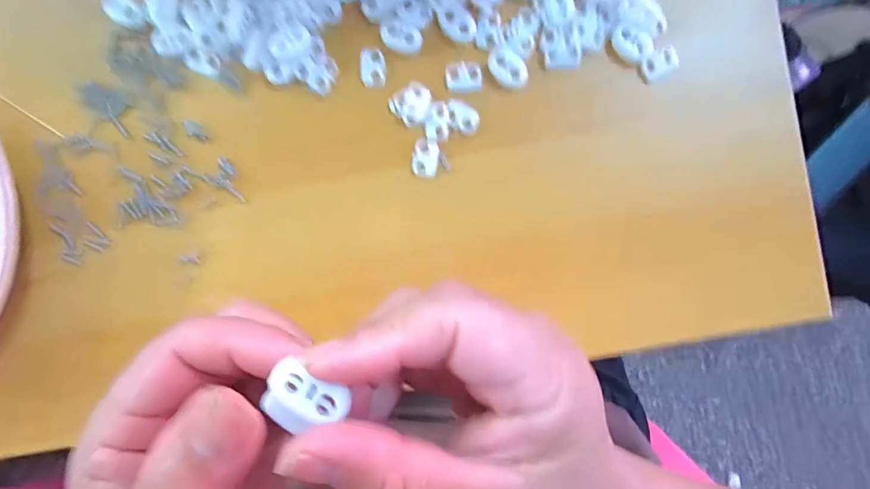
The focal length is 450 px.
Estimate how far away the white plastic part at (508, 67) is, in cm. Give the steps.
Edge pixels: (508, 46), (508, 88)
Actual span ≈ 2.2 cm
Span in the image = 88 - 46 = 42 px
Distance = focal length · actual span / span in the image = 450 · 2.2 / 42 = 23.6 cm
